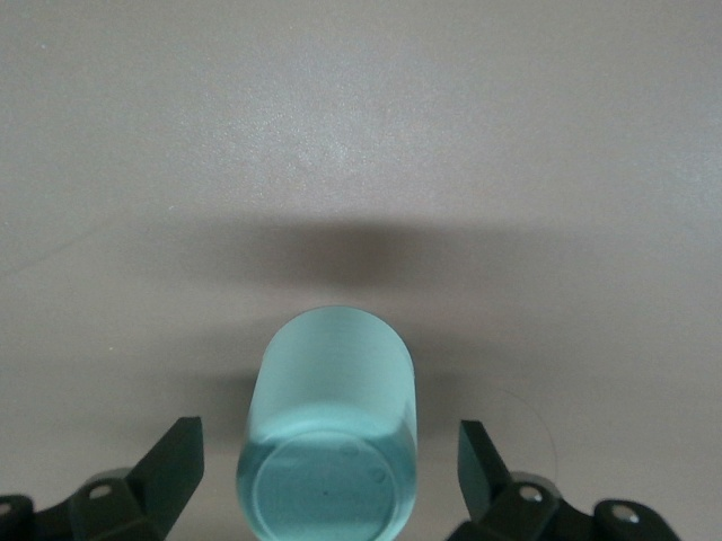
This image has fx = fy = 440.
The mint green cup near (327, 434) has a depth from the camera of 12.6 centimeters.
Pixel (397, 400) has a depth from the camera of 14.8 centimeters.
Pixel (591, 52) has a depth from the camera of 18.8 centimeters.
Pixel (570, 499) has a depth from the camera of 22.6 centimeters.
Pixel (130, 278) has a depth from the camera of 20.0 centimeters.
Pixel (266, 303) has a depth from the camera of 20.4 centimeters.
